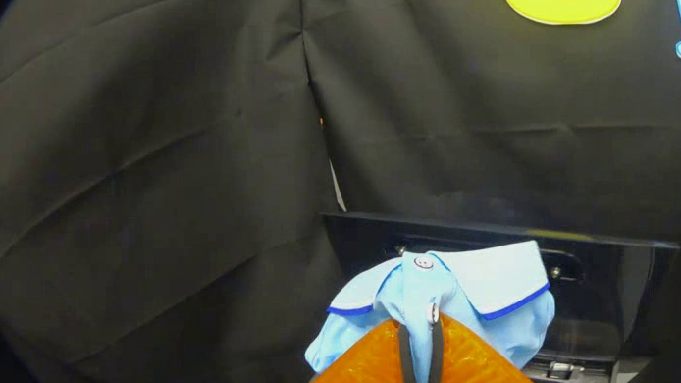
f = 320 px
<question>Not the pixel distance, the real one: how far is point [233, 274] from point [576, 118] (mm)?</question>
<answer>893</answer>
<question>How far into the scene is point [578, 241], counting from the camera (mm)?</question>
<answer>200</answer>
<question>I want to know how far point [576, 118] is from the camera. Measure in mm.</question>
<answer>561</answer>
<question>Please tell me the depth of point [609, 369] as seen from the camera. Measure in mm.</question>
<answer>209</answer>
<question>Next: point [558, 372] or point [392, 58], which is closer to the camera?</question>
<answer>point [558, 372]</answer>
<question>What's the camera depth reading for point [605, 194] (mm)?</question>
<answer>581</answer>
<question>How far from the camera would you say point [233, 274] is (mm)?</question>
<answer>705</answer>
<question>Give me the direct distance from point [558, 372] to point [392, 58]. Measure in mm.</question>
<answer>774</answer>
